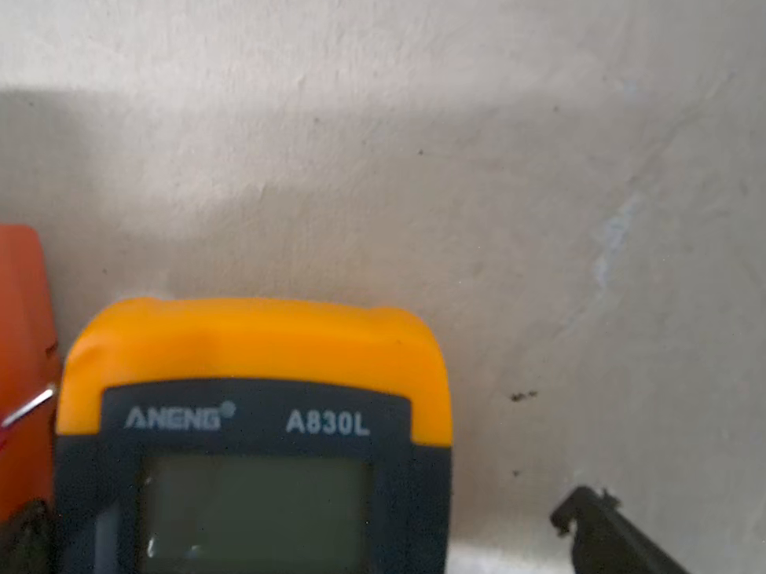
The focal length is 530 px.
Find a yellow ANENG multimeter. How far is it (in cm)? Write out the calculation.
Location: (256, 422)
Edges: (56, 503), (448, 503)
Apparent span = 448 - 56 = 392 px
Real span ~ 6.7 cm
Depth = focal length * real span / apparent span = 530 * 6.7 / 392 = 9.1 cm
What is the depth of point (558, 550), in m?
0.119
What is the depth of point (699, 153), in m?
0.109
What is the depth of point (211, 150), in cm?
12.4
